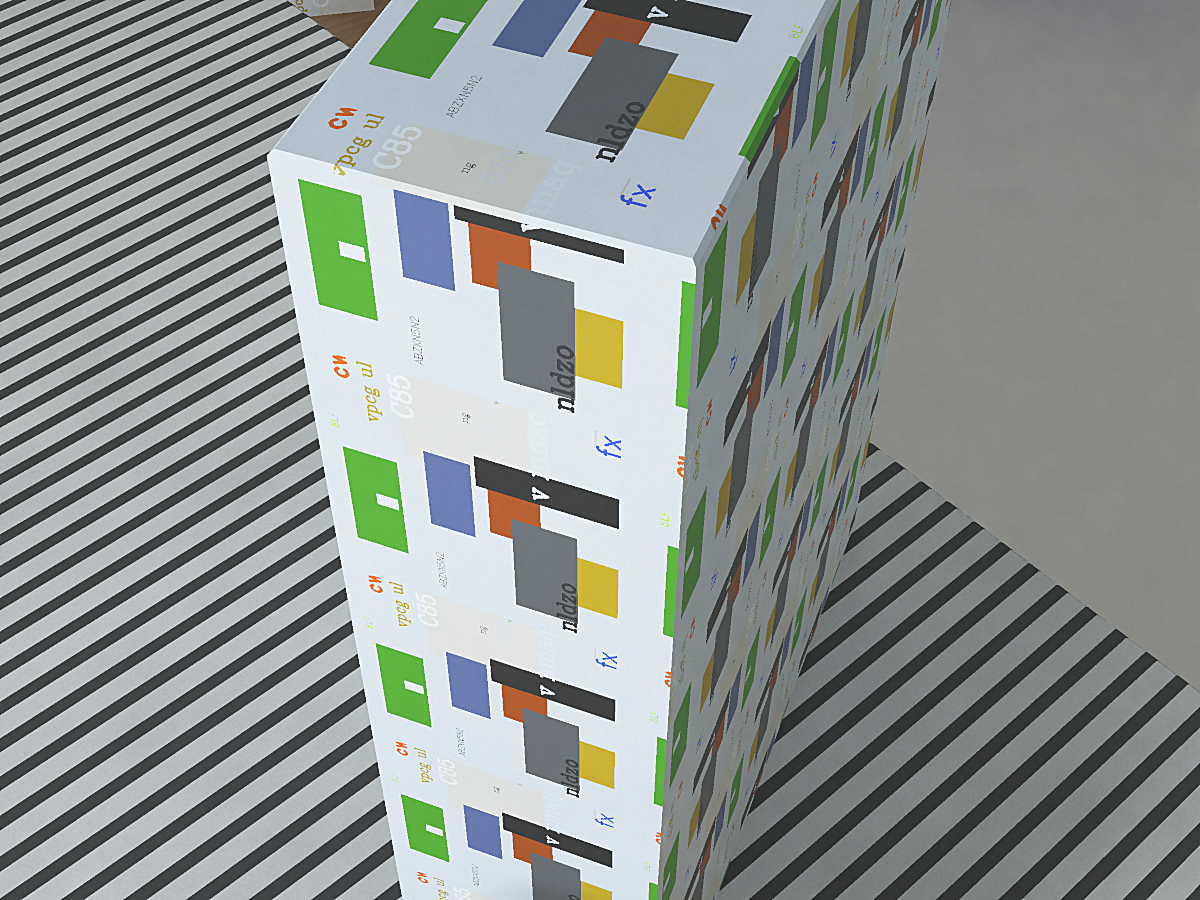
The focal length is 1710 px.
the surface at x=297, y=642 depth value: 50.9 centimetres
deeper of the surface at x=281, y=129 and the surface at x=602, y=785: The surface at x=281, y=129
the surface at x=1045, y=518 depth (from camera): 140.2 centimetres
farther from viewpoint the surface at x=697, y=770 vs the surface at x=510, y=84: The surface at x=697, y=770
